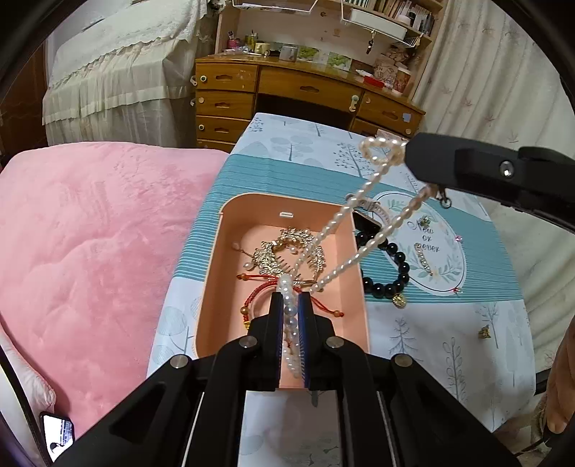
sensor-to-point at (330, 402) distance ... 15 cm
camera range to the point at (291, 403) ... 15 cm
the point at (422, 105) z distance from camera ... 86 cm
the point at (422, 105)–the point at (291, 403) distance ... 135 cm
